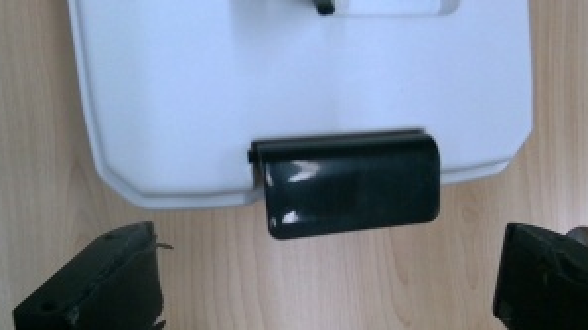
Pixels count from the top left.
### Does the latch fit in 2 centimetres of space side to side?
no

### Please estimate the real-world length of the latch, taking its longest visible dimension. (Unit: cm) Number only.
6.4

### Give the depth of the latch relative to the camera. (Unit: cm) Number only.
15.2

